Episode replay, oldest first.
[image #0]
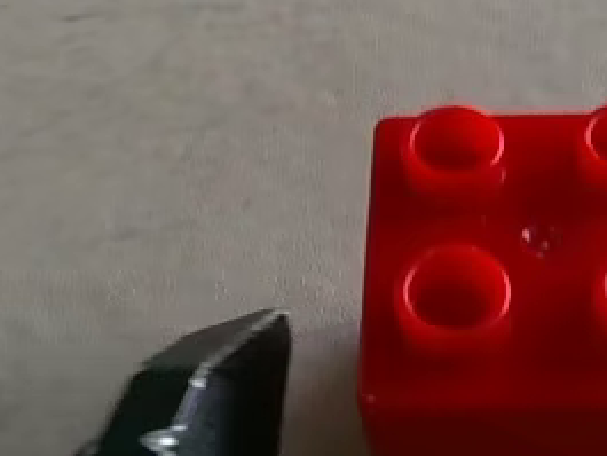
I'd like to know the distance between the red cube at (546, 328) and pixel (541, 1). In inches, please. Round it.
Approximately 4 inches.
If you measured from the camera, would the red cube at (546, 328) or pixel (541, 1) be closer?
The red cube at (546, 328).
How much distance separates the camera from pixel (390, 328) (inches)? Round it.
Approximately 3 inches.
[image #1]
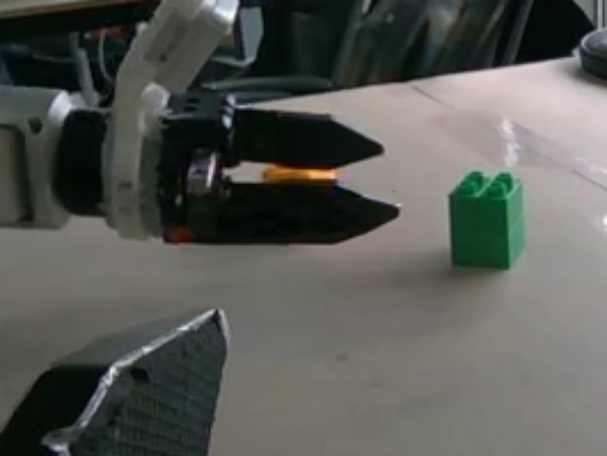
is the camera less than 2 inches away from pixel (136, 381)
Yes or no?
No.
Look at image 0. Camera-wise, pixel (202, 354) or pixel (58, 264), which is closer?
Pixel (202, 354).
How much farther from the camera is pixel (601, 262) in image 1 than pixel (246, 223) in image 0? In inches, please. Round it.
12 inches.
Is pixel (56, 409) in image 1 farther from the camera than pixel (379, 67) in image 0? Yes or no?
No.
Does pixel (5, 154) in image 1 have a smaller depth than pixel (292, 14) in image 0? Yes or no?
No.
